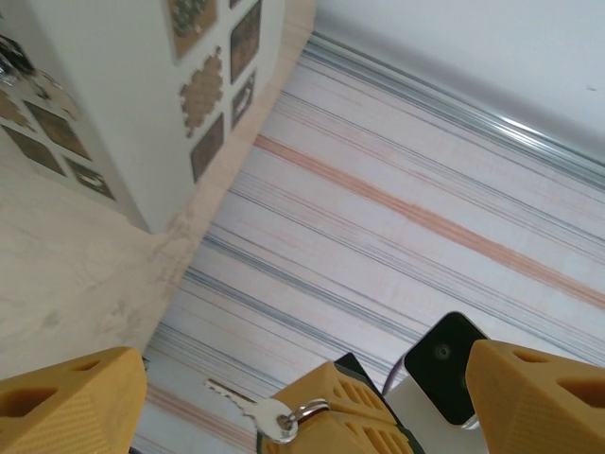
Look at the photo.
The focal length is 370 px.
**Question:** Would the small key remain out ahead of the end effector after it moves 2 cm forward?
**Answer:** no

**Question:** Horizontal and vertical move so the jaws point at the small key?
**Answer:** 1.1 cm to the left, 3.3 cm down

